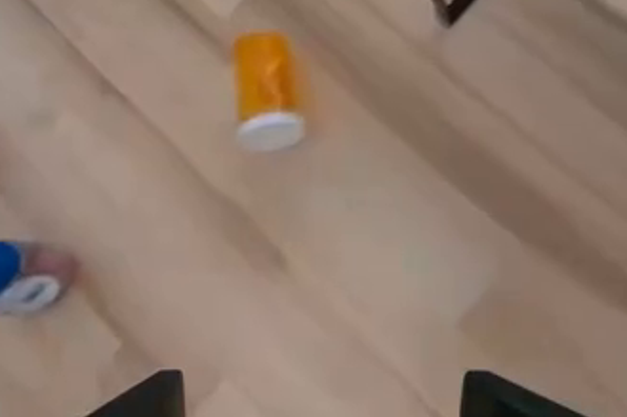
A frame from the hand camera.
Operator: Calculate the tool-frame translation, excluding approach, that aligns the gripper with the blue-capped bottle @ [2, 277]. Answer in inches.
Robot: Move 7.8 inches left and 3.5 inches down.
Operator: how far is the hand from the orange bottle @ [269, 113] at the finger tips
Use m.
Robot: 0.312 metres from the fingertips.
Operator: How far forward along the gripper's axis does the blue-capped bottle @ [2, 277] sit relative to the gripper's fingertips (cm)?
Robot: Still 30.9 centimetres.
